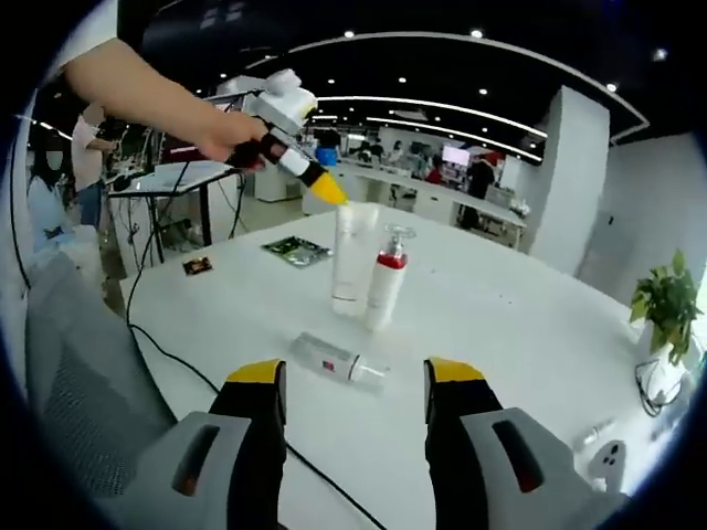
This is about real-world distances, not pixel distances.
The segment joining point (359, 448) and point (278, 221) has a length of 10 feet.
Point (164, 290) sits 1 foot from the camera.
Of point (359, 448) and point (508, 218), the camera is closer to point (359, 448).
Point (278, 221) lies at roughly 10 feet from the camera.
